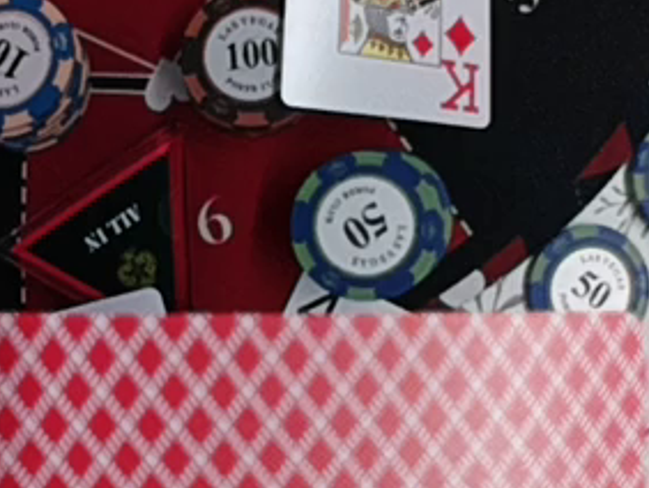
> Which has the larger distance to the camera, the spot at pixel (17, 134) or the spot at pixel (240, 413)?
the spot at pixel (17, 134)
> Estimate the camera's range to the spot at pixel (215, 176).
22.6 cm
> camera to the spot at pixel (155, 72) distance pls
22.6 cm
